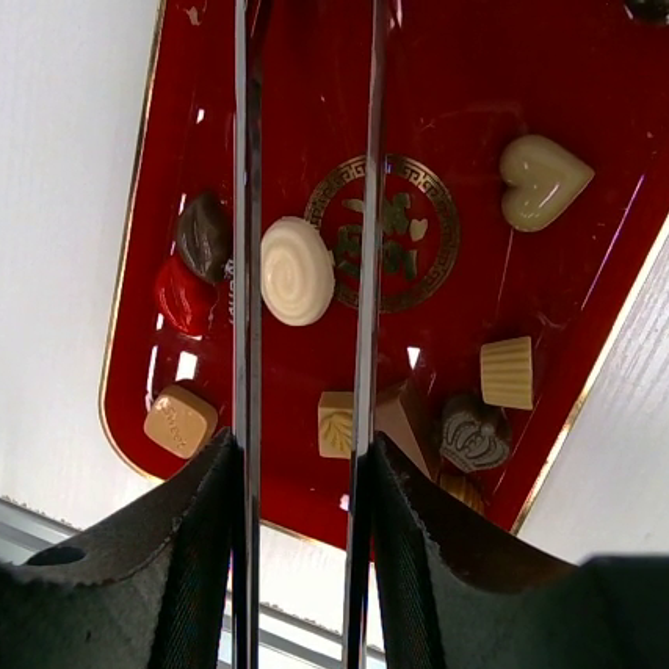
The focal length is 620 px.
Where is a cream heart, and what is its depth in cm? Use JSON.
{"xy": [542, 176], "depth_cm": 18.5}
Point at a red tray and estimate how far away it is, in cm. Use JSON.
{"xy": [469, 80], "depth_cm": 19.0}
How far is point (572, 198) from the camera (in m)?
0.19
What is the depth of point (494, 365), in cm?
20.3
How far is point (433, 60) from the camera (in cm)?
19.1
